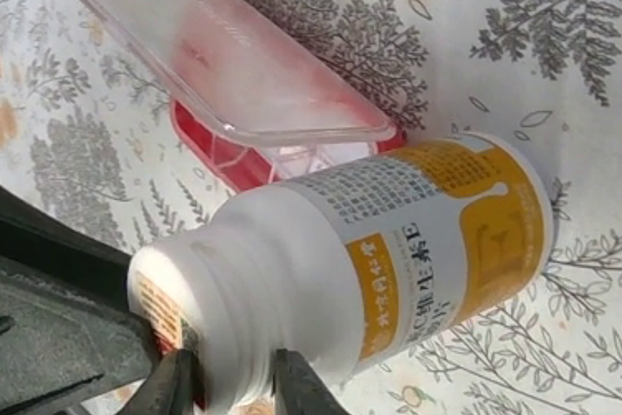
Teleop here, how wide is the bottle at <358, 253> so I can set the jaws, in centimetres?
Around 4.6 centimetres
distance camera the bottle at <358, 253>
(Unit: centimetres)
Around 15.5 centimetres
